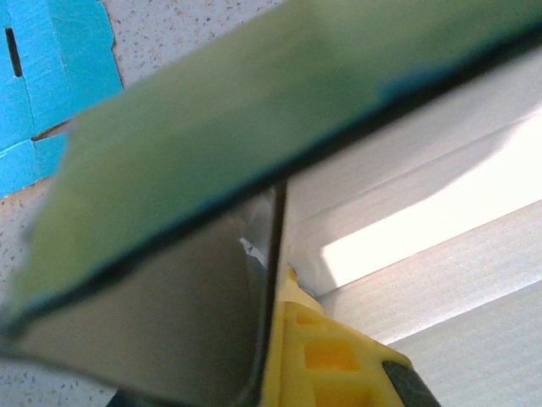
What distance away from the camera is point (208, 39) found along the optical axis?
0.196 meters

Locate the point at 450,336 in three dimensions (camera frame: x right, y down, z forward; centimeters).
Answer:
(7.2, 5.4, 13.1)

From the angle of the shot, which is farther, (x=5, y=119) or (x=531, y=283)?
(x=5, y=119)

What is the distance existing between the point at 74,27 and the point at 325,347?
0.241 metres

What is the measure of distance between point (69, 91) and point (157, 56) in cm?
5.6

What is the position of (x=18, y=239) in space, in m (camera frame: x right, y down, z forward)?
(-0.145, 0.021, 0.187)

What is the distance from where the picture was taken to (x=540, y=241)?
0.441 feet

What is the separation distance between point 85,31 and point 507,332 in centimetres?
27.7

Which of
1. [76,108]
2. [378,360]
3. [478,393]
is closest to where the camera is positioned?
[378,360]

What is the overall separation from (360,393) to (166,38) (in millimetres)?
215

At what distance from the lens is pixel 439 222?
0.468ft

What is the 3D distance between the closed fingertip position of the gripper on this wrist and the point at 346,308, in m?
0.061

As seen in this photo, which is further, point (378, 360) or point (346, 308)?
point (346, 308)

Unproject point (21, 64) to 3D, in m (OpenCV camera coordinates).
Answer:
(-0.156, -0.087, 0.204)

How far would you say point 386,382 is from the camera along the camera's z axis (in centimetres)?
5.6

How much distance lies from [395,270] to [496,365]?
5.0 centimetres

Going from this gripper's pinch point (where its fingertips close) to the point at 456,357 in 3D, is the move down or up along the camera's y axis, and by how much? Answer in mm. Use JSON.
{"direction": "down", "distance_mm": 27}

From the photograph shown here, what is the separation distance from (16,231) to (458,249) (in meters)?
0.233

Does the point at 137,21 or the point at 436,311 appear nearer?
the point at 436,311

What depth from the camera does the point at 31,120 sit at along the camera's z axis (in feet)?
0.638

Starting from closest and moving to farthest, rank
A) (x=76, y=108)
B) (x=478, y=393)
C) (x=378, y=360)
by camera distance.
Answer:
(x=378, y=360) < (x=478, y=393) < (x=76, y=108)

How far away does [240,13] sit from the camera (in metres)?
0.197

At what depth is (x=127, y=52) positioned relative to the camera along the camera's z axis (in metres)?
0.207

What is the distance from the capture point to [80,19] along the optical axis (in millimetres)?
211

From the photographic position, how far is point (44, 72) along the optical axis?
0.657 ft

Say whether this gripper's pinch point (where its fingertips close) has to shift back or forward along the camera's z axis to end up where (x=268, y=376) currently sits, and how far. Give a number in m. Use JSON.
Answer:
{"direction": "back", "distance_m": 0.036}

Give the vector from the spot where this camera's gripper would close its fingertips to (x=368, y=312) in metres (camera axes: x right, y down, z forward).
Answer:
(0.041, 0.013, 0.048)
